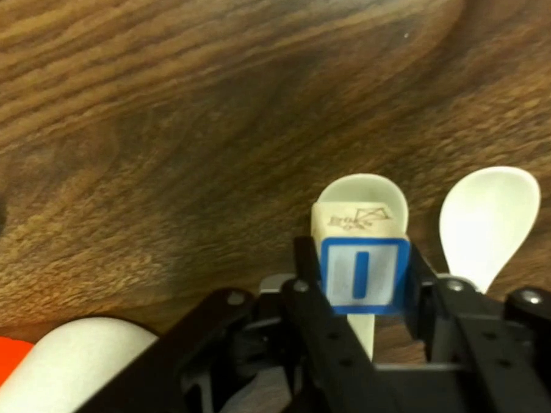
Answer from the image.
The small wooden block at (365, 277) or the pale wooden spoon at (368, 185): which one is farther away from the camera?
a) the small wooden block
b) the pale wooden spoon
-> b) the pale wooden spoon
